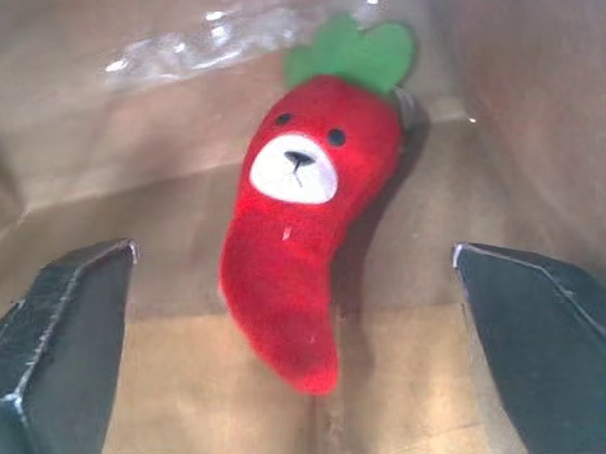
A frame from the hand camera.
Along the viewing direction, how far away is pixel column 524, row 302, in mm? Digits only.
88

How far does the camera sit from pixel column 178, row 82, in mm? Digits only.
226

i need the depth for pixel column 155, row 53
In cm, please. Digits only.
22.0

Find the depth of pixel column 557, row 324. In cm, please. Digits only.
8.0

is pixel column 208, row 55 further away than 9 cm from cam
yes

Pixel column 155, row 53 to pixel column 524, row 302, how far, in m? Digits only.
0.189

